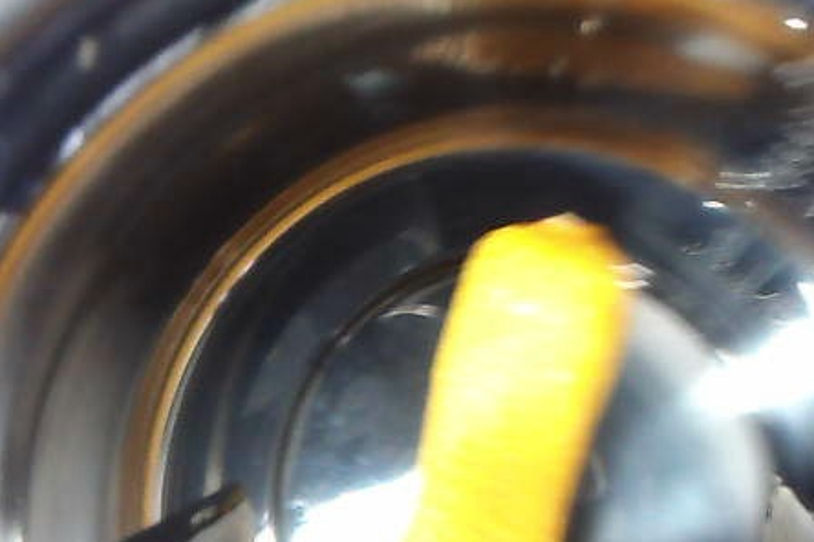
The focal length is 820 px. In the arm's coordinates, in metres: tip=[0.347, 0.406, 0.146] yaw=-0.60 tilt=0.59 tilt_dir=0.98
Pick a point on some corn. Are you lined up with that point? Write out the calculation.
Corn: at (492, 515)
Spot straight below the gripper: (508, 509)
Error right in the picture ≈ -0.003 m
Error up in the picture ≈ -0.001 m
Picture right, in the arm's axes = (cos(yaw), sin(yaw)) = (cos(-0.60), sin(-0.60)) = (0.825, -0.565)
Picture up, in the arm's axes = (-sin(yaw), cos(yaw)) = (0.565, 0.825)
Move = error right * picture right + error up * picture up = -0.003 * (0.825, -0.565) + (-0.001) * (0.565, 0.825) = (-0.003, 0.001) m
Goal = tip + move = (0.347, 0.406) + (-0.003, 0.001) = (0.344, 0.407) m
Length of the move = sqrt((-0.003)^2 + 0.001^2) = 0.003 m
Lined up (within 0.02 m)? 0.003 < 0.02, so yes
